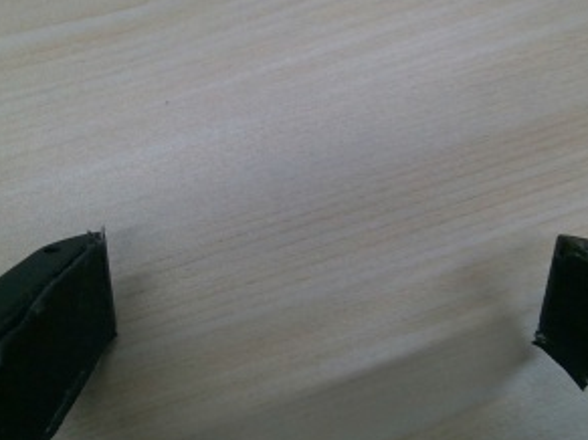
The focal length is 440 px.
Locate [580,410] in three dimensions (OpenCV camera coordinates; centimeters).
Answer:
(6.4, 4.2, 9.7)

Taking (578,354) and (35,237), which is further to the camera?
(35,237)

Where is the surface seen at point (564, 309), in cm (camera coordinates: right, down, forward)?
(5.0, 1.7, 8.1)

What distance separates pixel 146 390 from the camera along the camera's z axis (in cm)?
9.4

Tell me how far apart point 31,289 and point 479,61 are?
120 mm

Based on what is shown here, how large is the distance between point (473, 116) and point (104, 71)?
0.099m

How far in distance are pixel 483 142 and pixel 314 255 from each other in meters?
0.054

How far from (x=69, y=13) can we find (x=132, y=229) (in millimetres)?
66

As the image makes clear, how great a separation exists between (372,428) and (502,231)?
0.184 feet

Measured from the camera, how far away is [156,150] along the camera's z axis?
4.33 inches

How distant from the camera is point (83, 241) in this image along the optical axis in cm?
7.9

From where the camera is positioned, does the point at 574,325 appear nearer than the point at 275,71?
Yes

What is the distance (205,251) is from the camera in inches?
4.07

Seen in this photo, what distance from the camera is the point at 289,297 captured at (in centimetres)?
10.1

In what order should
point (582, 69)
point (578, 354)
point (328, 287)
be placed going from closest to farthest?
point (578, 354)
point (328, 287)
point (582, 69)

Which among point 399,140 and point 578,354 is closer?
point 578,354

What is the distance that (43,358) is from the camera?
0.064 m

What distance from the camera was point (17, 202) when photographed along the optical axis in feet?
0.343

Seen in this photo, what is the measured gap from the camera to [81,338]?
74mm

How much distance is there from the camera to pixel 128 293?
0.100 meters

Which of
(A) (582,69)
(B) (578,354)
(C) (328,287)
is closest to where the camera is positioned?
(B) (578,354)

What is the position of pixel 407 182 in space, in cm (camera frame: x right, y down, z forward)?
(2.8, -0.9, 11.0)

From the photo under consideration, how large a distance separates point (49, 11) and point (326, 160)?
8.8 centimetres
